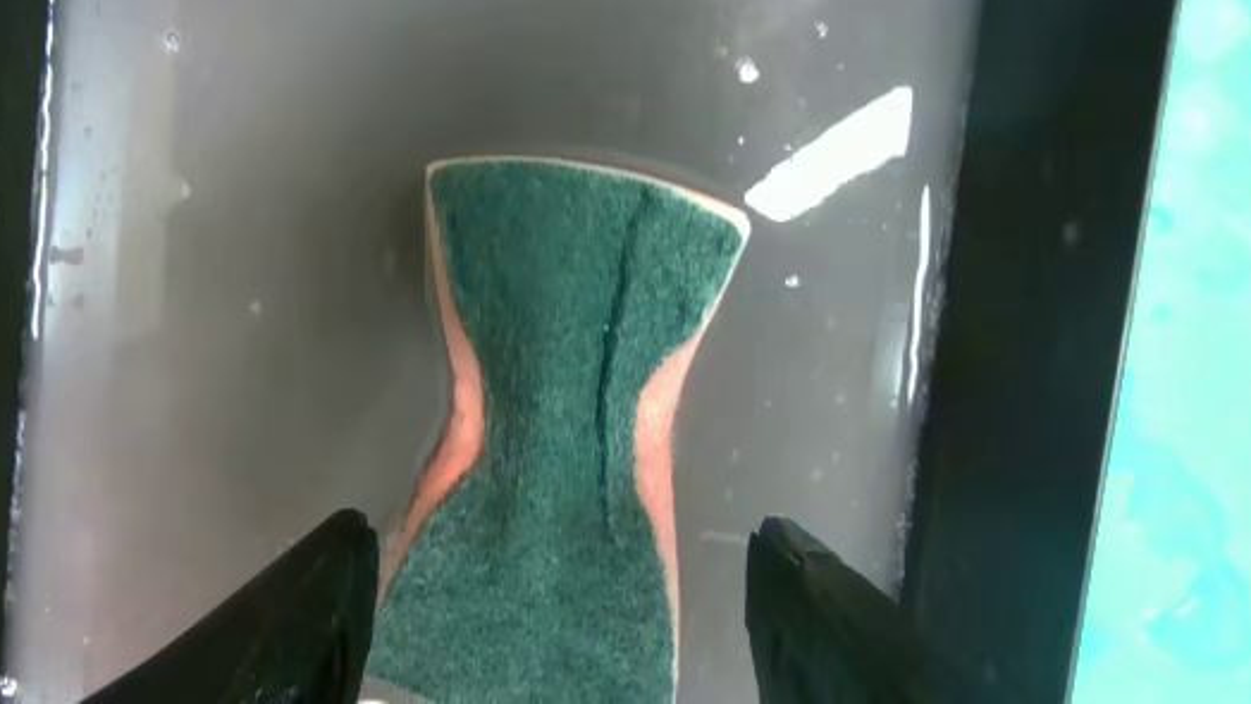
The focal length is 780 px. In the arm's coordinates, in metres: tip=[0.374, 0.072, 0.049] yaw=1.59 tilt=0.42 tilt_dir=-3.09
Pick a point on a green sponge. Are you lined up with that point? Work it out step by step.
Green sponge: pixel (574, 371)
Spot straight below the gripper: (557, 526)
Gap right in the picture ≈ 0.001 m
Gap up in the picture ≈ 0.021 m
Picture right, in the arm's axes = (cos(yaw), sin(yaw)) = (cos(1.59), sin(1.59)) = (-0.019, 1.000)
Picture up, in the arm's axes = (-sin(yaw), cos(yaw)) = (-1.000, -0.019)
Move = gap right × picture right + gap up × picture up = 0.001 × (-0.019, 1.000) + 0.021 × (-1.000, -0.019) = (-0.021, 0.001) m
Goal = tip + move = (0.374, 0.072) + (-0.021, 0.001) = (0.353, 0.073) m
Length of the move = √((-0.021)² + 0.001²) = 0.021 m
Lined up (within 0.02 m)? 0.021 ≥ 0.02, so no
